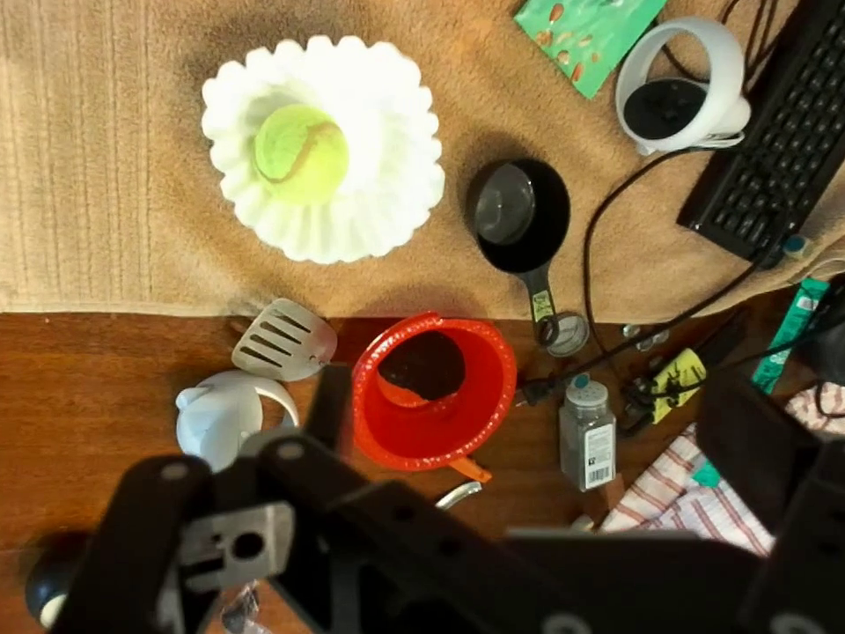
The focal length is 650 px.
Input: If a robot correctly reported which side of the tennis ball seen at (300, 139) the black measuring cup seen at (519, 192) is on, what did it report, right or left?
Output: Right.
Input: Which side border of the image, right or left, has more space between it and the tan towel seen at (104, 232)?
Output: Right.
Input: If only a small patch of counter is free, is the white fluted bowl seen at (355, 80) the better one to put there rather than the tennis ball seen at (300, 139)?
Output: No.
Input: Going left to right through the image, is the tennis ball seen at (300, 139) the first of the black measuring cup seen at (519, 192) and the tennis ball seen at (300, 139) you would count?
Output: Yes.
